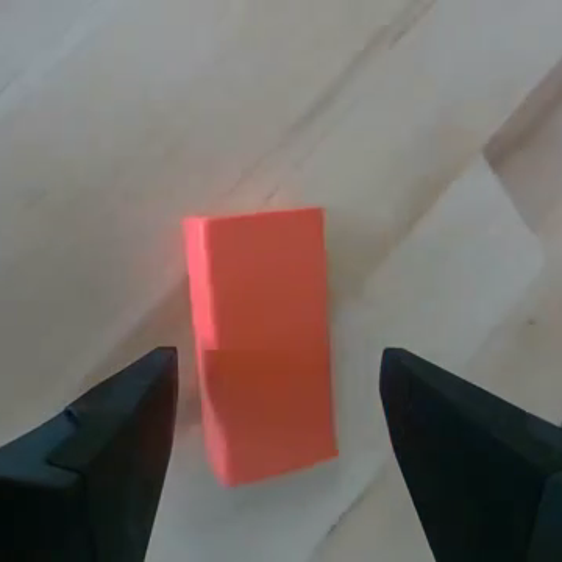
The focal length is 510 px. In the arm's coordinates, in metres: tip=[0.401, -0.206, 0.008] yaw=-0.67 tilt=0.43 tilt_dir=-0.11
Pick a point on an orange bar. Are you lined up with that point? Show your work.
Orange bar: pixel (259, 344)
Where the gripper would land: (277, 367)
Offset right in the image ≈ -0.004 m
Offset up in the image ≈ 0.005 m
Image right, in the arm's axes = (cos(yaw), sin(yaw)) = (cos(-0.67), sin(-0.67)) = (0.784, -0.621)
Image up, in the arm's axes = (-sin(yaw), cos(yaw)) = (0.621, 0.784)
Move = offset right × image right + offset up × image up = -0.004 × (0.784, -0.621) + 0.005 × (0.621, 0.784) = (0.000, 0.006) m
New position = tip + move = (0.401, -0.206) + (0.000, 0.006) = (0.401, -0.200) m
Distance to move = √(0.000² + 0.006²) = 0.006 m
Lined up (within 0.02 m)? 0.006 < 0.02, so yes
